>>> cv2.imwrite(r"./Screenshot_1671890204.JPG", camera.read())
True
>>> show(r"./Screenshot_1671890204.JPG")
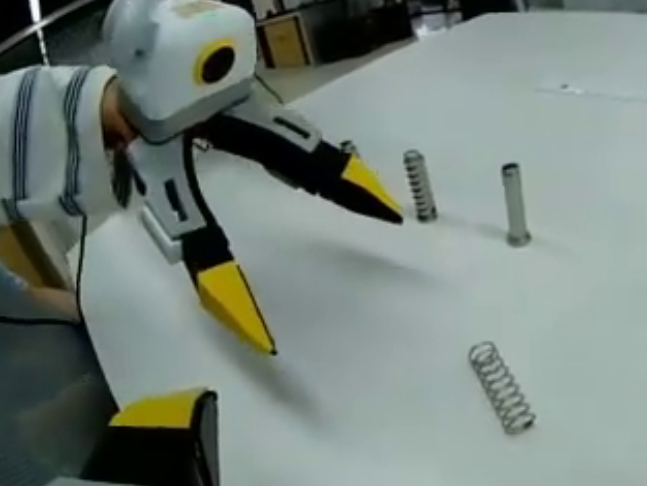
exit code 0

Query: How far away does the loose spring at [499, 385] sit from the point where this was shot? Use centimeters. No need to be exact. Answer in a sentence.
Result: From the lens, the loose spring at [499, 385] is about 20 cm away.
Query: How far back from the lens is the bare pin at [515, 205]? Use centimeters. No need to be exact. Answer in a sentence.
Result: From where the picture was taken, the bare pin at [515, 205] is about 26 cm away.
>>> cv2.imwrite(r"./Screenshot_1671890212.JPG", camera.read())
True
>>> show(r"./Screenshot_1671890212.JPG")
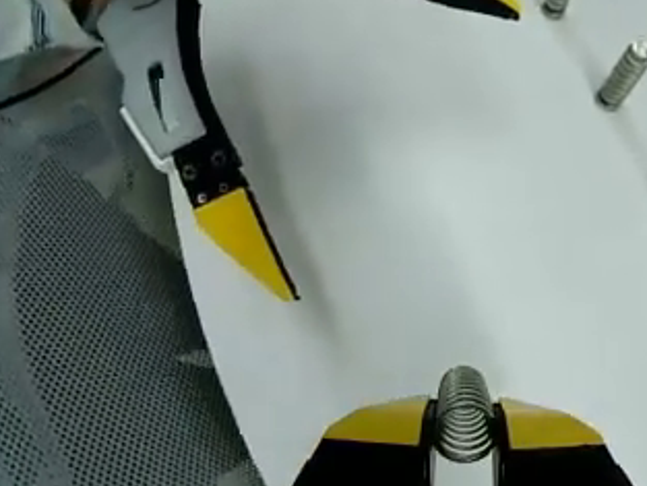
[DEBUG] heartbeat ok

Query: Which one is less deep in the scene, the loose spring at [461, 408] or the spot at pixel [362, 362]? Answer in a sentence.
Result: In this photo, of the loose spring at [461, 408] and the spot at pixel [362, 362], the one closer to the camera is the loose spring at [461, 408].
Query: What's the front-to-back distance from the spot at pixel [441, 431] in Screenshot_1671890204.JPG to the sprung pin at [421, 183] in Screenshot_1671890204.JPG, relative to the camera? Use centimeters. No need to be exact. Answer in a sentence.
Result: Subtracting the depth of the spot at pixel [441, 431] in Screenshot_1671890204.JPG from that of the sprung pin at [421, 183] in Screenshot_1671890204.JPG gives 12 cm.
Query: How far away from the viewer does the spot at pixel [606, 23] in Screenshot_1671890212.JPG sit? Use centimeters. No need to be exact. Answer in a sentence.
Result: The camera is separated from the spot at pixel [606, 23] in Screenshot_1671890212.JPG by 22 cm.
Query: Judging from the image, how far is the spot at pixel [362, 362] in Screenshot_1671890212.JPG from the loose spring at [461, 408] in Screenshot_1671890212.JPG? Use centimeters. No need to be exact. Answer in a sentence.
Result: The Euclidean distance from the spot at pixel [362, 362] in Screenshot_1671890212.JPG to the loose spring at [461, 408] in Screenshot_1671890212.JPG measures 11 cm.
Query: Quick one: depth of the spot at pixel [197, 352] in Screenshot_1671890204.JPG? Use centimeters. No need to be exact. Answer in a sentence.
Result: The spot at pixel [197, 352] in Screenshot_1671890204.JPG is at a depth of 31 cm.
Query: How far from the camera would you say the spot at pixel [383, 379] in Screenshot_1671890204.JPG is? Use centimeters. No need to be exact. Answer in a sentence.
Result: From the lens, the spot at pixel [383, 379] in Screenshot_1671890204.JPG is about 23 cm away.
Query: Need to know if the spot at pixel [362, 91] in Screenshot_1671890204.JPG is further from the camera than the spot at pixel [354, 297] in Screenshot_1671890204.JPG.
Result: yep
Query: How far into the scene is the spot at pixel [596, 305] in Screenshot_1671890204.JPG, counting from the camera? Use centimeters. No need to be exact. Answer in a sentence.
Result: The estimated depth of the spot at pixel [596, 305] in Screenshot_1671890204.JPG from the camera is 21 cm.
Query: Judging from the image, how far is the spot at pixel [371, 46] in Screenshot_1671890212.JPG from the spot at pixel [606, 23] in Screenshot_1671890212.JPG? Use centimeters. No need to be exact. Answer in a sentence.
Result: Going straight from the spot at pixel [371, 46] in Screenshot_1671890212.JPG to the spot at pixel [606, 23] in Screenshot_1671890212.JPG covers 16 cm.
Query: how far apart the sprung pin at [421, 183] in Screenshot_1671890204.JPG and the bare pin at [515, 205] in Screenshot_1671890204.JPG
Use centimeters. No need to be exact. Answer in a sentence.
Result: The estimated distance from the bare pin at [515, 205] in Screenshot_1671890204.JPG to the sprung pin at [421, 183] in Screenshot_1671890204.JPG is 8 cm.
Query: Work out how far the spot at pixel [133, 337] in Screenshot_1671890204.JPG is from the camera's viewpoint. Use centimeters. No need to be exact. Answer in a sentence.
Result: The distance between the lens and the spot at pixel [133, 337] in Screenshot_1671890204.JPG is 35 cm.
